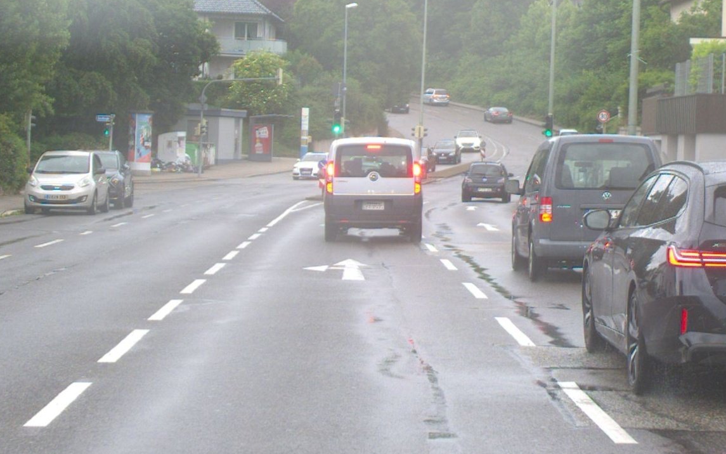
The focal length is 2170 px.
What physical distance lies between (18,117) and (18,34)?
307cm

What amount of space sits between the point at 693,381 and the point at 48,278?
14194mm

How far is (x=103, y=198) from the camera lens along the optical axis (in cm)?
5409

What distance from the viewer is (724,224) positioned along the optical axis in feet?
41.6

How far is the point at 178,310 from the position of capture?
20.3m

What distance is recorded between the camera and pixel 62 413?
12.6 m

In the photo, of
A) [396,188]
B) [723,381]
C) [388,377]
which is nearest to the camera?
[723,381]

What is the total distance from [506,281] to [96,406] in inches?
531

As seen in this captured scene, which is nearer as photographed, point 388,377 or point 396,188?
point 388,377

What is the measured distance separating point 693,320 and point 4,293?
462 inches

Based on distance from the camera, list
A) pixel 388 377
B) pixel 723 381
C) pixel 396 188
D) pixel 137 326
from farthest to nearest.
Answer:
pixel 396 188, pixel 137 326, pixel 388 377, pixel 723 381

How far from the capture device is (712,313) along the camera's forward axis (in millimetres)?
12632

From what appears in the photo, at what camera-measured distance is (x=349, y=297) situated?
2279cm

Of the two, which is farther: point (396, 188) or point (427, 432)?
point (396, 188)

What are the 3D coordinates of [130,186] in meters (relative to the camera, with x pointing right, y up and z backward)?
(-6.16, 1.07, -57.46)

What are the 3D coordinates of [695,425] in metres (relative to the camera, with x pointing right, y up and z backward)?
(1.91, -1.14, -12.52)

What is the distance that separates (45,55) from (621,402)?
53.5m

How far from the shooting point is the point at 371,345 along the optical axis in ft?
55.9

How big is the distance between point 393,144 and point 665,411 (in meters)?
25.3

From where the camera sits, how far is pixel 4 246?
33.7 metres

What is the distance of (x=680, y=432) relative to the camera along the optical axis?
12576mm

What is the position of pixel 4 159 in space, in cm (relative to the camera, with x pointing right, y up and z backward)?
(-1034, 194, -6271)
